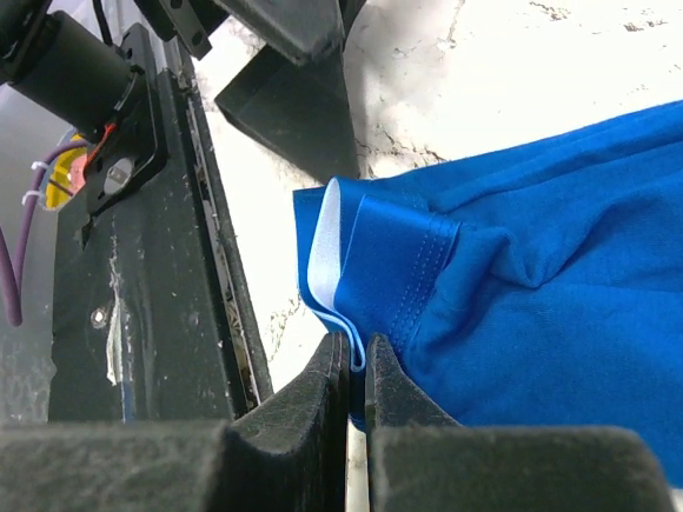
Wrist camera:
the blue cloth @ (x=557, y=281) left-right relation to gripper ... Right.
